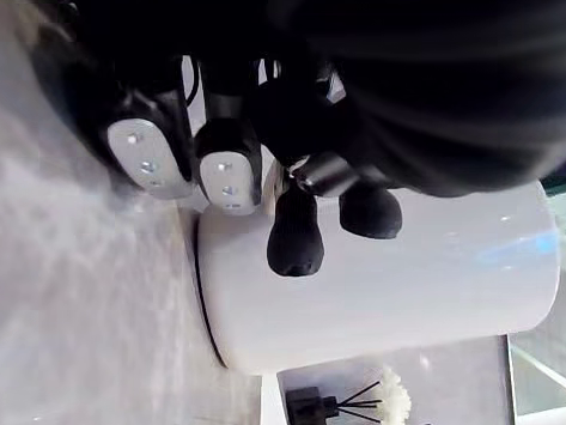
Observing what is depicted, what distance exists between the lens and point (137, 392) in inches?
3.43

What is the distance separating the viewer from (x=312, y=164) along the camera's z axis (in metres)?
0.084

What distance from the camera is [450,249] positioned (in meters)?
0.129

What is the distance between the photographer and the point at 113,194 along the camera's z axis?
3.69 inches

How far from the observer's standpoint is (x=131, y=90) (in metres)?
0.083

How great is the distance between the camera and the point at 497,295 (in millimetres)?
131

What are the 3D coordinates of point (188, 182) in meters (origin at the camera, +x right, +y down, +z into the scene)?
(-0.028, -0.009, 0.108)

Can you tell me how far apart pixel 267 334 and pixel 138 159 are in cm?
8.2

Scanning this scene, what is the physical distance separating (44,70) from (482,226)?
13.6cm

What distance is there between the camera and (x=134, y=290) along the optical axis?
9.6 centimetres

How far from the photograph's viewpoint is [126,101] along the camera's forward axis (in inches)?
3.26

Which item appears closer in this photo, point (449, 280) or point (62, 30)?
point (62, 30)

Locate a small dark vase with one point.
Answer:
(309, 411)

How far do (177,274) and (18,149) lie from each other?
0.222 ft

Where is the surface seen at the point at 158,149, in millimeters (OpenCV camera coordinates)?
(-32, -16, 95)

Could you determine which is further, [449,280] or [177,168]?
[449,280]

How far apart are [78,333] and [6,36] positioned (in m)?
0.059

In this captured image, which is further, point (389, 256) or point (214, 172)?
point (389, 256)
